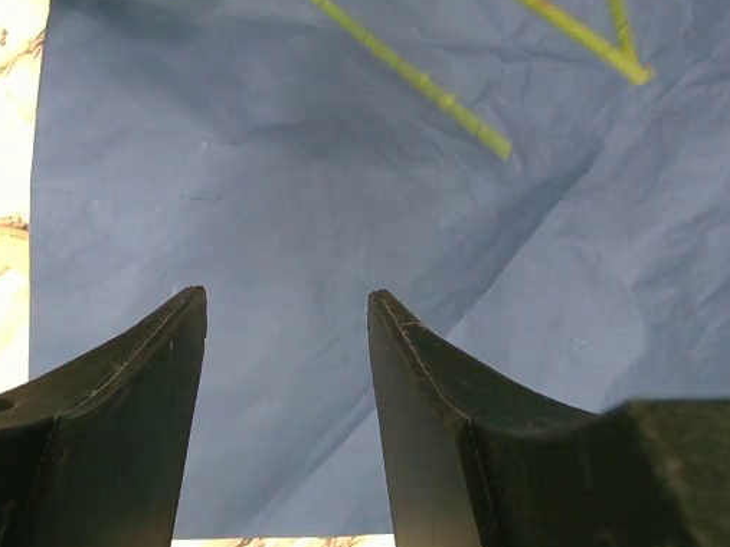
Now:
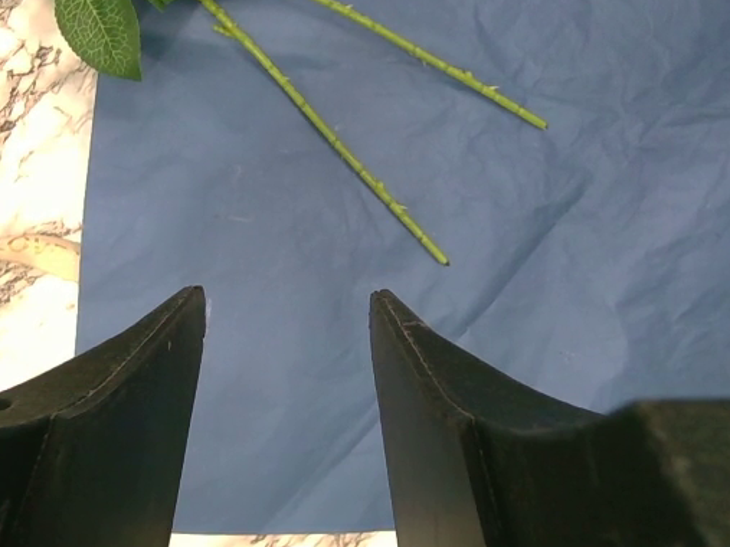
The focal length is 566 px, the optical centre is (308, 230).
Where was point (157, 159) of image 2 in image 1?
[118, 143]
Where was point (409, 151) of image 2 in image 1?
[396, 125]
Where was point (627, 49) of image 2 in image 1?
[643, 0]
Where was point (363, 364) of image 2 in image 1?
[352, 358]
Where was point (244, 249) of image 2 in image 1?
[216, 238]
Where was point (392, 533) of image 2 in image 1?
[388, 536]
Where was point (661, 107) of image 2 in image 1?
[684, 64]
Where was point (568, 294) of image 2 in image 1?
[578, 276]
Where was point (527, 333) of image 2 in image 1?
[533, 320]
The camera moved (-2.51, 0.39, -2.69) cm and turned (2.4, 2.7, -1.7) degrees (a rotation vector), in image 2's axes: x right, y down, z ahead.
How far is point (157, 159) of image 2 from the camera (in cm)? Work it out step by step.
In image 1: (118, 143)
Lens distortion: small
With the camera's turn undone = (118, 143) rotated by (-2.4, -2.7, 1.7) degrees = (91, 160)
Shift in x = 91 - 157 = -66 px
Pixels from centre = 91 - 308 = -217 px
Depth = (focal length * move right - pixels from centre * move ahead) / shift = (566 * (-2.51) - (-217) * (-2.69)) / (-66) = (-1420.66 - 583.73) / (-66) = -2004.39 / (-66) = 30.4 cm
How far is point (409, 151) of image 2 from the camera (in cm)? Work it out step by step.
In image 1: (396, 125)
Lens distortion: small
With the camera's turn undone = (396, 125) rotated by (-2.4, -2.7, 1.7) degrees = (371, 152)
Shift in x = 371 - 409 = -38 px
Pixels from centre = 371 - 308 = 63 px
Depth = (focal length * move right - pixels from centre * move ahead) / shift = (566 * (-2.51) - 63 * (-2.69)) / (-38) = (-1420.66 - (-169.47)) / (-38) = -1251.19 / (-38) = 32.9 cm
